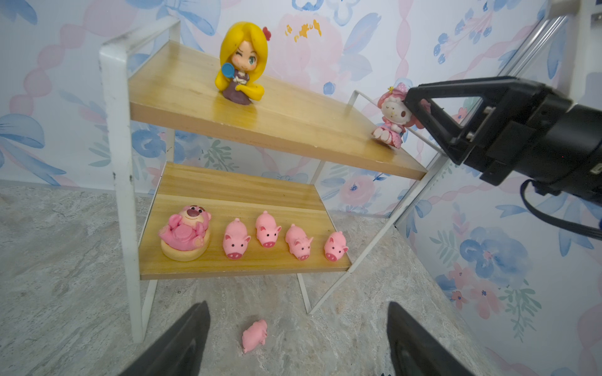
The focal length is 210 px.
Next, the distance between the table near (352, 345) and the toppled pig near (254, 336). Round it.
Approx. 8 in.
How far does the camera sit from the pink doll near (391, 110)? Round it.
Approx. 9 in.
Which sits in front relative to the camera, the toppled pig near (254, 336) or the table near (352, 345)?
The toppled pig.
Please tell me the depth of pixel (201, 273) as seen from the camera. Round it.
Approx. 10 in.
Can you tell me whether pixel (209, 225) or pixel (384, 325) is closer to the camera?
Pixel (209, 225).
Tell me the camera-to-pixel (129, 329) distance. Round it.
Approx. 12 in.
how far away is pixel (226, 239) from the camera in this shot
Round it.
Approx. 10 in.
